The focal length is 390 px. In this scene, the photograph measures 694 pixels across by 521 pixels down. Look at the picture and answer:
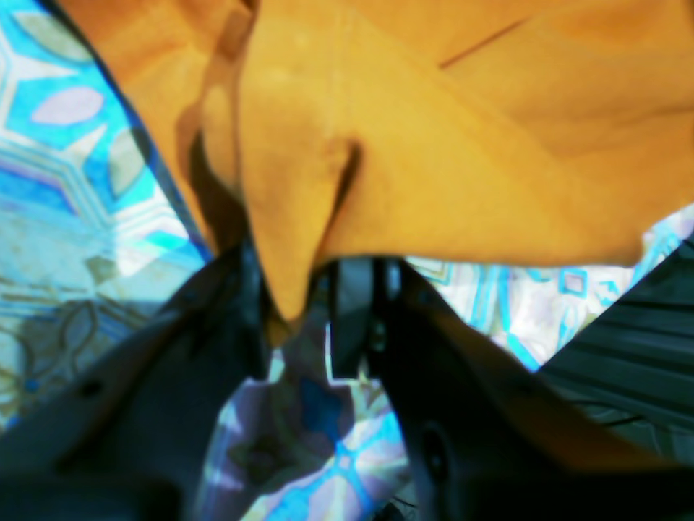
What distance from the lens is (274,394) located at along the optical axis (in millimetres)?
124

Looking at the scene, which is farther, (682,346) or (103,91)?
(682,346)

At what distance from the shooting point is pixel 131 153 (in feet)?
0.34

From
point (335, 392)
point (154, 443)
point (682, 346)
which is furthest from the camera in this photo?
point (682, 346)

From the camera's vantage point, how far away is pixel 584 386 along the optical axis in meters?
0.30

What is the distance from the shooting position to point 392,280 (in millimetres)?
95

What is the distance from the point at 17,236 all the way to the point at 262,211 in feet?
0.21

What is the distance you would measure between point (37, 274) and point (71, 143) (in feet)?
0.12

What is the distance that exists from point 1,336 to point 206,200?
63 mm

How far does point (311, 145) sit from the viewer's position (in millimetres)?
104

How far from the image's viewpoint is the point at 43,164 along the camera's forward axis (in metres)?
0.10

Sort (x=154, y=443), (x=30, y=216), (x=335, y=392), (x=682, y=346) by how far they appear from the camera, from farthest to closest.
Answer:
(x=682, y=346) > (x=335, y=392) > (x=30, y=216) > (x=154, y=443)

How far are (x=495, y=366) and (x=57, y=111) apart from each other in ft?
0.39

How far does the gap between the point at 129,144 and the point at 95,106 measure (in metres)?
0.01

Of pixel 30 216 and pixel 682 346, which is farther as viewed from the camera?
pixel 682 346

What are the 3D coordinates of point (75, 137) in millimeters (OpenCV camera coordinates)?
(-71, -32, 97)

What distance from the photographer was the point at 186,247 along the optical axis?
10.9cm

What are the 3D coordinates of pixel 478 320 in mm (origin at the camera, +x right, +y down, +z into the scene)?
(50, 23, 155)

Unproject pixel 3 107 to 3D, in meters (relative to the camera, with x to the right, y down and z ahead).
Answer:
(-0.085, -0.038, 0.091)

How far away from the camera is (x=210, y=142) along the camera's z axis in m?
0.10

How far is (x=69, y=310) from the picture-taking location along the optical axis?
9.9cm

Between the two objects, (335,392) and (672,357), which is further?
(672,357)

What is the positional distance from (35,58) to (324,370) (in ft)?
0.39
